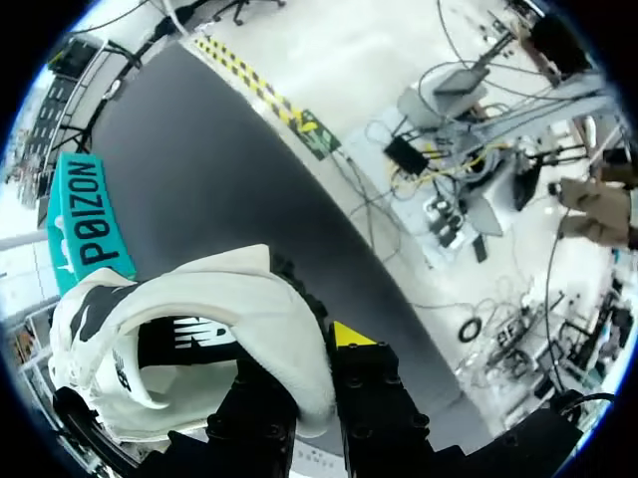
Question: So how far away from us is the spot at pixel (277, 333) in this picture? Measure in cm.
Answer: Somewhere near 7.6 cm.

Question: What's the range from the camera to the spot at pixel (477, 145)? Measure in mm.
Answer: Somewhere near 643 mm.

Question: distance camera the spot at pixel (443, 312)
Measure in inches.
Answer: Depth: 40.9 in.

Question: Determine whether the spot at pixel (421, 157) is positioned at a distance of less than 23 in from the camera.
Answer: No.

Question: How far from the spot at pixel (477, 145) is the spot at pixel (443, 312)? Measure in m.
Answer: The distance is about 0.910 m.

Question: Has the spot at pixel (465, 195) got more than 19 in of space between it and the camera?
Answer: Yes.

